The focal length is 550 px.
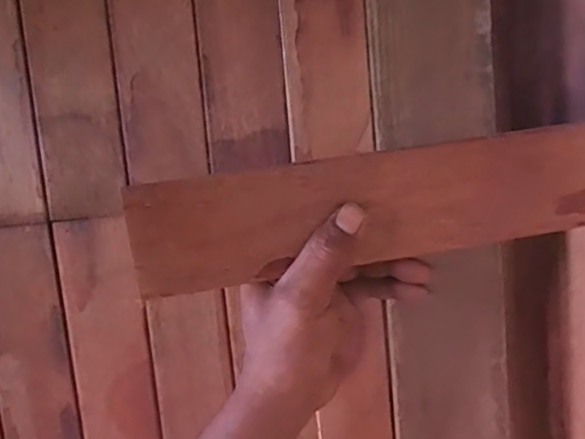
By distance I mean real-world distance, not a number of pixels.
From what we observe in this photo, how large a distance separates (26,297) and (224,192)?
0.241 m

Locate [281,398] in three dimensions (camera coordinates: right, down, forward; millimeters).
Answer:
(-7, 102, 312)

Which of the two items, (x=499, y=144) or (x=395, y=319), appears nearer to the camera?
(x=499, y=144)

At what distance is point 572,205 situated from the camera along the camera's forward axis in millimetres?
342

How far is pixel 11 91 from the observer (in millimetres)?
427

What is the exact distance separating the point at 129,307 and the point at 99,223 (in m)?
0.073

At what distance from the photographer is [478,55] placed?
16.86 inches

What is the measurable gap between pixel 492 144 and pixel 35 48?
1.118ft

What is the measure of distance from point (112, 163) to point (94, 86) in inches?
2.42

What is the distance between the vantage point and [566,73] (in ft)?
1.441

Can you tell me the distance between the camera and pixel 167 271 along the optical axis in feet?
0.995

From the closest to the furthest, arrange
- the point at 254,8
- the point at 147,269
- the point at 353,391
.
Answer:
the point at 147,269
the point at 254,8
the point at 353,391

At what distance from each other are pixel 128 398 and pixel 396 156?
309 mm

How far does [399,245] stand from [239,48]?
20.6 cm

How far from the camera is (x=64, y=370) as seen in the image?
1.493ft

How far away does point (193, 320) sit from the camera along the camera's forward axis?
0.458 metres

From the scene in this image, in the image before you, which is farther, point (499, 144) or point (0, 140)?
point (0, 140)

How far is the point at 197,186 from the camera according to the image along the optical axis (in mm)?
305

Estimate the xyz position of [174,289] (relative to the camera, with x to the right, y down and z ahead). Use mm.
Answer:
(-67, 40, 309)

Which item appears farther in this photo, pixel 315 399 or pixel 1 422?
pixel 1 422

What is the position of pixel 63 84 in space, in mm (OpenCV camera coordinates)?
(-180, -106, 425)

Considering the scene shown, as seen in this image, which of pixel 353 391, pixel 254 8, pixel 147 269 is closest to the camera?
pixel 147 269

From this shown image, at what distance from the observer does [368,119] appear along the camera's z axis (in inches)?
17.09
